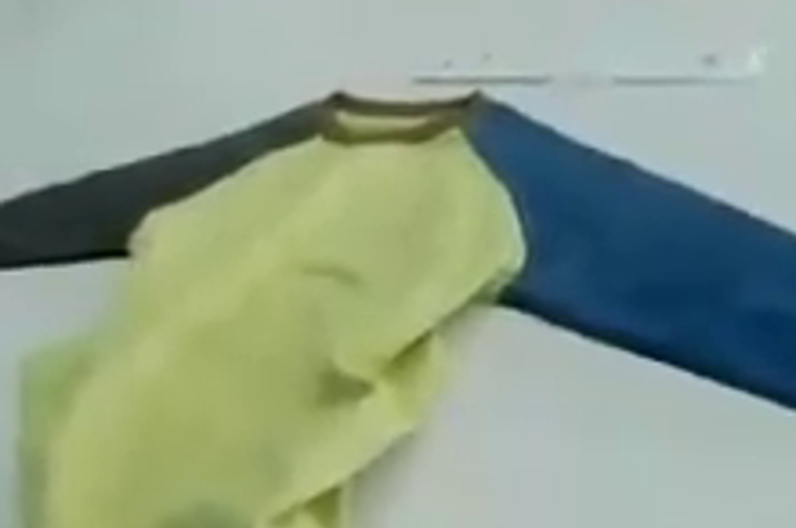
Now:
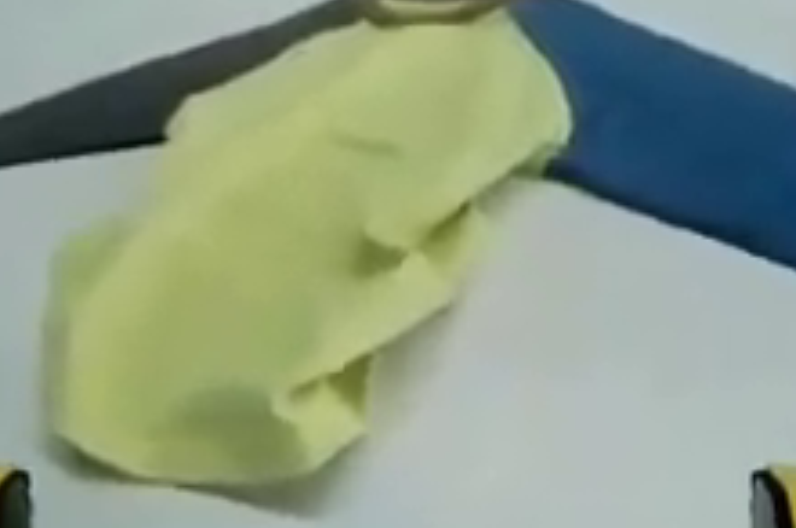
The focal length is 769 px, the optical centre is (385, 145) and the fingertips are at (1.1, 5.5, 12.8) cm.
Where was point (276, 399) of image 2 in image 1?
[257, 527]
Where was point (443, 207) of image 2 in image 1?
[405, 335]
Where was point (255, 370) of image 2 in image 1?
[232, 494]
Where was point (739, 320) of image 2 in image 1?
[691, 440]
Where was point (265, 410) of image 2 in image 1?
out of view
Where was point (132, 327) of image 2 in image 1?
[109, 449]
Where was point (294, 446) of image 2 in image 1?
out of view
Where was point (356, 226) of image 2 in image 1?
[322, 353]
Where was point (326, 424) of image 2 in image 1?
out of view
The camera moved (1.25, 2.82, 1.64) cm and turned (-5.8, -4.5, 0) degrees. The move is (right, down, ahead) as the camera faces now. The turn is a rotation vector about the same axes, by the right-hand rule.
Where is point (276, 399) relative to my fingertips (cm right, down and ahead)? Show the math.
Match in image 1: (257, 527)
Lens distortion: too large to triangulate
Depth by eye ≈ 27.8 cm
Right of the camera ≈ -4.1 cm
Down from the camera ≈ 9.7 cm
From the fingertips = (right, down, depth) − fingertips = (-4.1, 9.7, 27.8) − (1.1, 5.5, 12.8) = (-5.2, 4.2, 15.0) cm
Between the fingers? no
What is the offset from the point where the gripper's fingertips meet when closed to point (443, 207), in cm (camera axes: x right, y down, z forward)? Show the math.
Match in image 1: (405, 335)
Lens distortion: too large to triangulate
Depth by eye ≈ 36.7 cm
Right of the camera = (x − centre x) × depth / focal length = (443 − 385) × 36.7 / 769 = 2.8 cm
Down from the camera = (y − centre y) × depth / focal length = (207 − 145) × 36.7 / 769 = 3.0 cm
From the fingertips = (right, down, depth) − fingertips = (2.8, 3.0, 36.7) − (1.1, 5.5, 12.8) = (1.7, -2.5, 23.9) cm
Between the fingers? no
